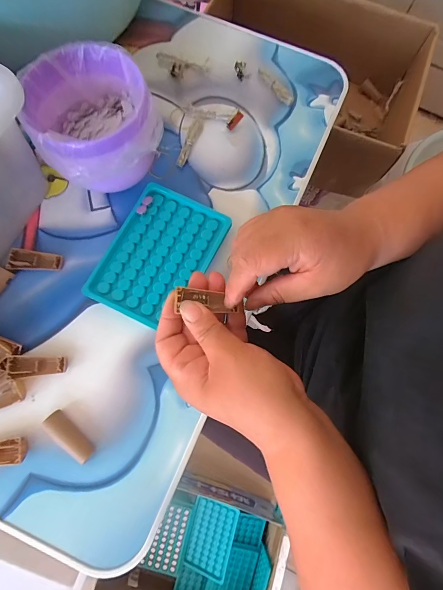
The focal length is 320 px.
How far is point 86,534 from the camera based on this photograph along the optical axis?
26.2 centimetres

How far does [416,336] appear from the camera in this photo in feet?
0.690

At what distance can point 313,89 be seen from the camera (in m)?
0.386

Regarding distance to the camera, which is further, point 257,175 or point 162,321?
point 257,175

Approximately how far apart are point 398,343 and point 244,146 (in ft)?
0.879

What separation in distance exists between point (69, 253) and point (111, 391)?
14.5 cm

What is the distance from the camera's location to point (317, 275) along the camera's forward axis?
229mm

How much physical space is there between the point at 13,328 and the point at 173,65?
34.5cm

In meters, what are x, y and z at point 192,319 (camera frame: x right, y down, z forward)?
(-0.021, 0.018, 0.231)

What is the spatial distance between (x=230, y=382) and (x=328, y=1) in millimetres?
722

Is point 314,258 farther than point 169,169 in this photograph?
No

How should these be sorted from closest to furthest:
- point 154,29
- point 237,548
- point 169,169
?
point 169,169
point 154,29
point 237,548

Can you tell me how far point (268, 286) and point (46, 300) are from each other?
21.8cm

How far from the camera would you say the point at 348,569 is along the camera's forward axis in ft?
0.631

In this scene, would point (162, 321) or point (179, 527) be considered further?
point (179, 527)

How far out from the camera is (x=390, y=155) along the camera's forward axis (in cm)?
52.1

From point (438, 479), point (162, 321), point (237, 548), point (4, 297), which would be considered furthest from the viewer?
point (237, 548)

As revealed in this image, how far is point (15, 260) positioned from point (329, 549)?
0.347 metres

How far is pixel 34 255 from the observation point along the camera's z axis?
313mm

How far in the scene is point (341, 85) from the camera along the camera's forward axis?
39.0cm

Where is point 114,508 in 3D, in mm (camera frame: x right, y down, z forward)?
(-91, 180, 269)

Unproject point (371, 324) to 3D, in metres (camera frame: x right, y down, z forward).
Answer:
(0.122, 0.024, 0.259)

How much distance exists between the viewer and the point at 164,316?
0.806 ft
